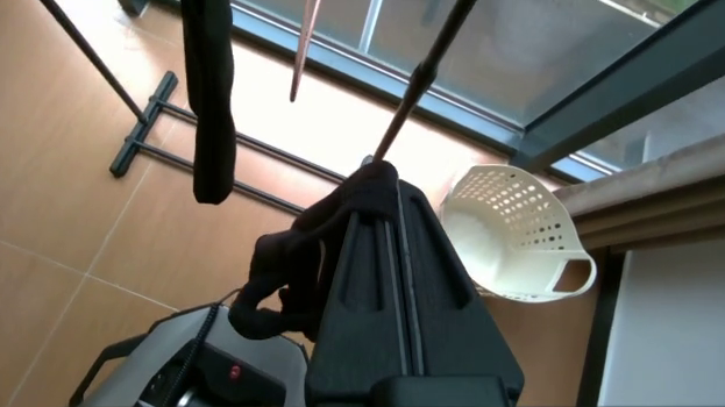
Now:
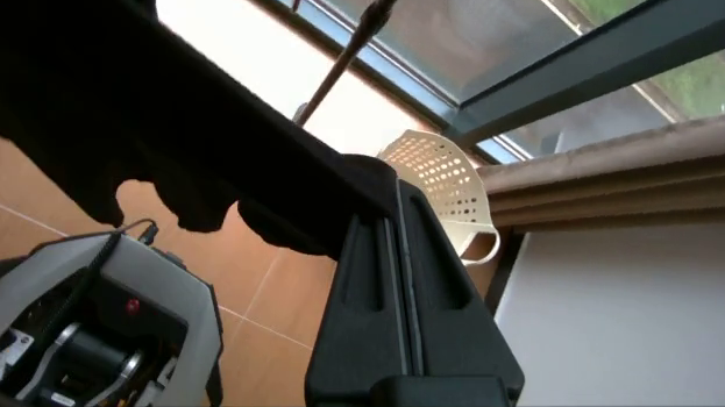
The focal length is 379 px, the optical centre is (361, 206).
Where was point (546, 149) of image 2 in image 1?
[631, 160]
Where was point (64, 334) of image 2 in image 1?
[181, 402]
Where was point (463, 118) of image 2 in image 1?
[531, 141]
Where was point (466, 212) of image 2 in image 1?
[551, 239]
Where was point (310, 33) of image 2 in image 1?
[363, 90]
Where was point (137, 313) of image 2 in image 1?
[239, 379]
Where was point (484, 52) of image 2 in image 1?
[541, 74]
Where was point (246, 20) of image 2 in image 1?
[304, 91]
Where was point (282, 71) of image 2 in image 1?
[343, 130]
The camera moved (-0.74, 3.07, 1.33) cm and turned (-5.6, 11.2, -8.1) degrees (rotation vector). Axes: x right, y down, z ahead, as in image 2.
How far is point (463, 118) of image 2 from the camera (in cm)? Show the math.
In image 1: (531, 141)
Lens distortion: small
Without the rotation = (531, 141) rotated by (5.6, -11.2, 8.1) degrees = (460, 126)
Parallax in y = 126 - 118 = 8 px, too small to triangulate
Estimated depth: about 137.4 cm
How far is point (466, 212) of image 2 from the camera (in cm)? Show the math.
In image 1: (551, 239)
Lens distortion: small
Without the rotation = (551, 239) rotated by (5.6, -11.2, 8.1) degrees = (462, 220)
Parallax in y = 220 - 212 = 8 px, too small to triangulate
Estimated depth: about 123.3 cm
